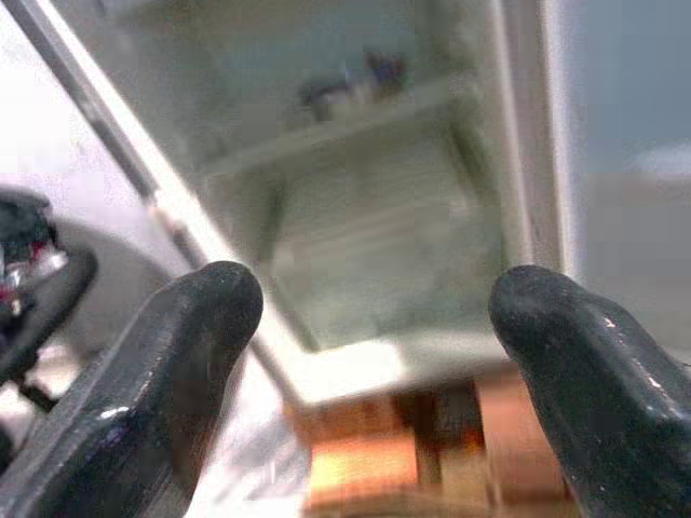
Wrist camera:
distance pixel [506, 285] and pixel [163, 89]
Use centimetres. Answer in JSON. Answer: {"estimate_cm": 56.4}
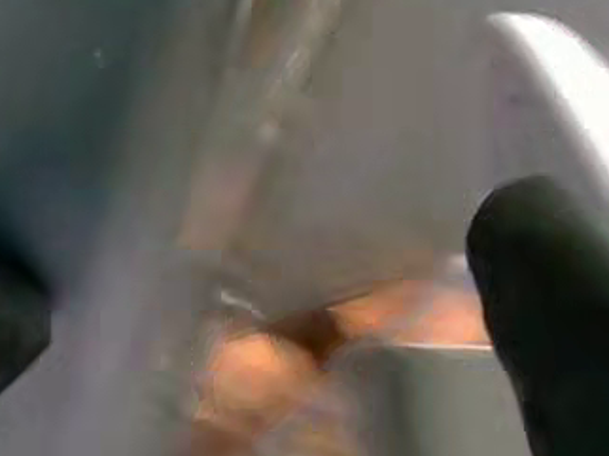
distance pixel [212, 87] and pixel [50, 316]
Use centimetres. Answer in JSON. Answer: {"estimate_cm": 3.6}
